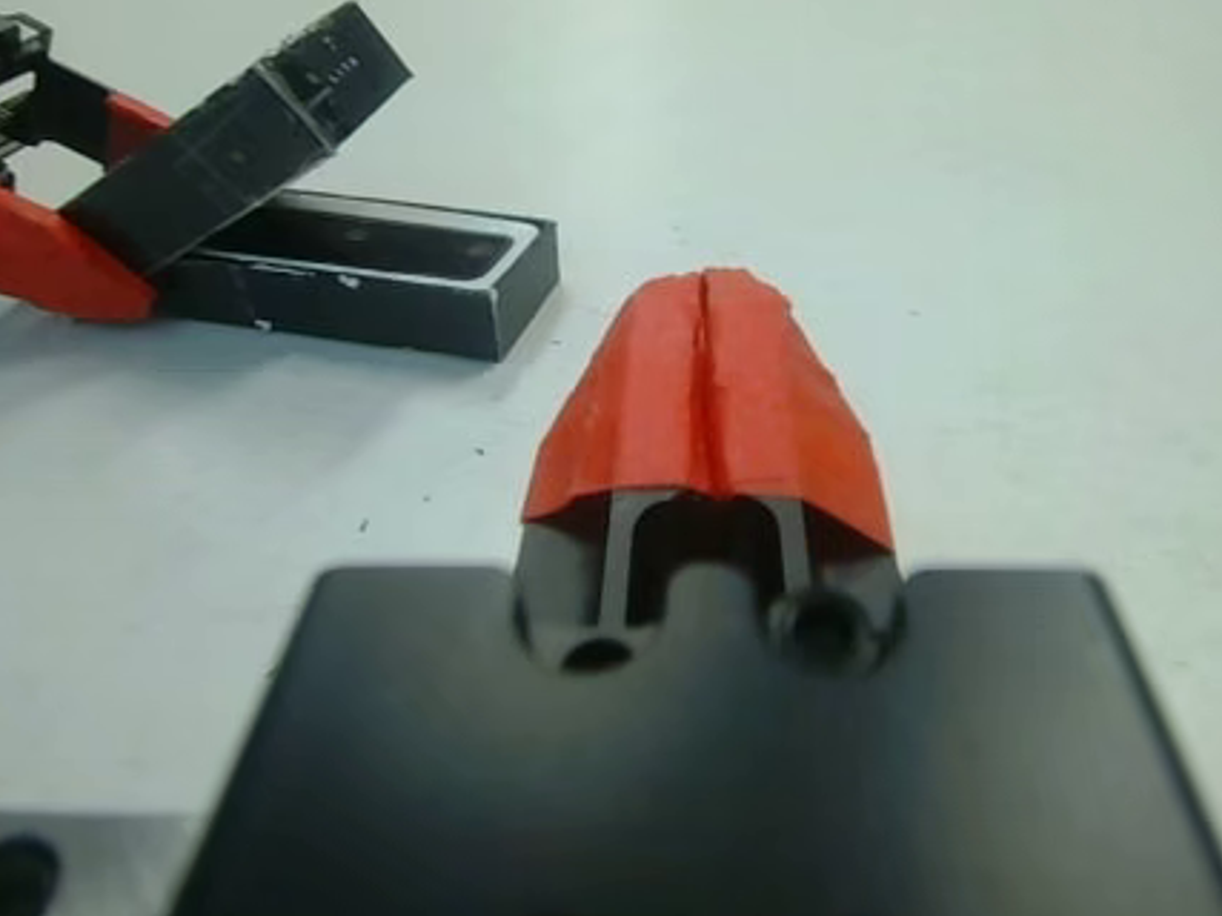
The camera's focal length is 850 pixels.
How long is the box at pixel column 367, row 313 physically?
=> 3.7 inches
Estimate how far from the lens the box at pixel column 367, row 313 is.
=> 9.0 inches
